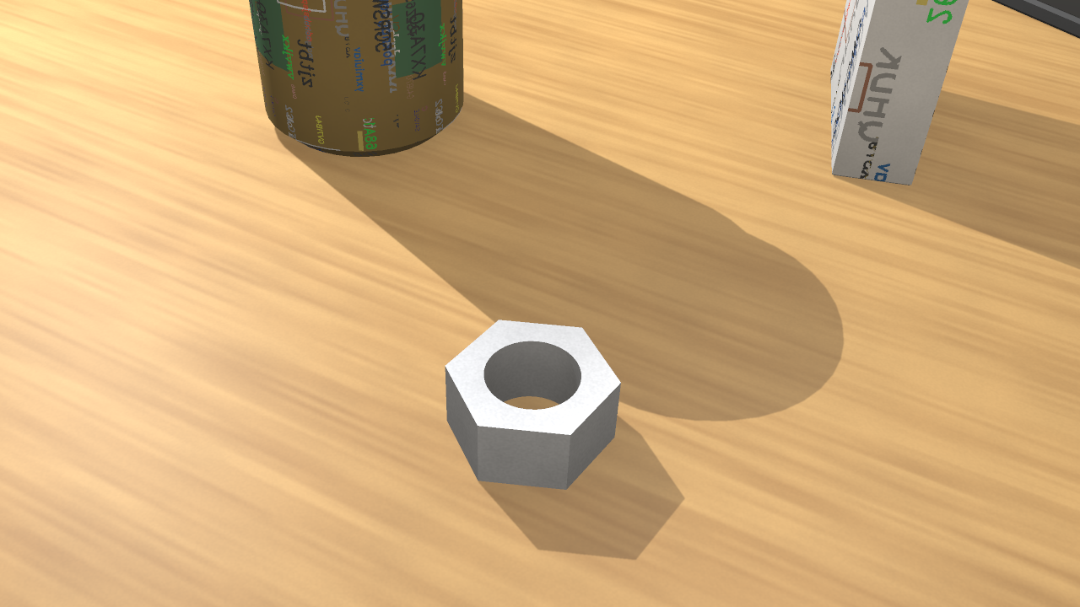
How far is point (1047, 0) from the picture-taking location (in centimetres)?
47.9

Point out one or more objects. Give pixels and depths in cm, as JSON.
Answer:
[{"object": "nut", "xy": [525, 433], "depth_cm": 25.6}]

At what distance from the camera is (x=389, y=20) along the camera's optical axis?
1.124 ft

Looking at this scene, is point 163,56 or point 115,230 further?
point 163,56

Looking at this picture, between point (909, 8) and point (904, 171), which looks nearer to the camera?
point (909, 8)

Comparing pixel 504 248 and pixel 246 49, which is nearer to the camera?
pixel 504 248

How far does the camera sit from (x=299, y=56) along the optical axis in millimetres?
351

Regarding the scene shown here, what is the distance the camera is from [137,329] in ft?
1.010

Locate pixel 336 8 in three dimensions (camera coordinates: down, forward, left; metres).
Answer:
(-0.092, 0.337, 0.064)

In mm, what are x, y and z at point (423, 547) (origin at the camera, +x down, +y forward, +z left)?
(58, 254, 28)

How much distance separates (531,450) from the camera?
0.852 ft

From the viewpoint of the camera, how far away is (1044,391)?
11.84 inches

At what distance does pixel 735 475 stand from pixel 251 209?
18.1cm

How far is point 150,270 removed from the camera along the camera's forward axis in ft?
1.076

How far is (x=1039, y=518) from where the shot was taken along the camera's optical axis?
267 mm

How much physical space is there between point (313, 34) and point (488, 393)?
14.7 centimetres

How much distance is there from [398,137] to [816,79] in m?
0.175
